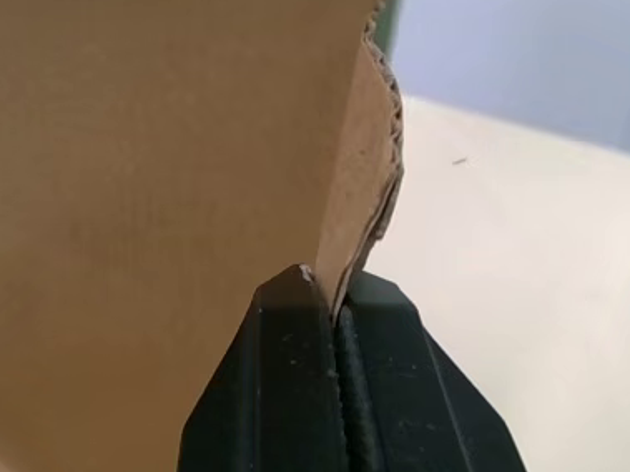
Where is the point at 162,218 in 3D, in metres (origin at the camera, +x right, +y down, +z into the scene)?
(-0.031, -0.004, 0.130)

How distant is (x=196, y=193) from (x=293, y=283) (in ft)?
0.17

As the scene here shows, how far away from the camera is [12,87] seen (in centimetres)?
13.9

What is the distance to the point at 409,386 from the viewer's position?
6.7 cm

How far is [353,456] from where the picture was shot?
0.06 meters

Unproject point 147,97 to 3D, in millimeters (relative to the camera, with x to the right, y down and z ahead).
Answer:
(-32, -26, 120)

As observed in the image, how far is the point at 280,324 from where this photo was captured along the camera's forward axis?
0.234 feet

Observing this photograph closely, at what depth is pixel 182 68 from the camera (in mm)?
113

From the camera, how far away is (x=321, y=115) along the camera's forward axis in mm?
102

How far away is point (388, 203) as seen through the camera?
7.9 centimetres

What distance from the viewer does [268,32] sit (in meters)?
0.10

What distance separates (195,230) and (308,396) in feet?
0.22

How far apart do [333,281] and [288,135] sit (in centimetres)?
3.6

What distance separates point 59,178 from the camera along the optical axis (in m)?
0.14

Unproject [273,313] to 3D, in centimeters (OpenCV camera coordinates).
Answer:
(-0.5, 0.9, 7.3)

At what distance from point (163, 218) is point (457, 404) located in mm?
80
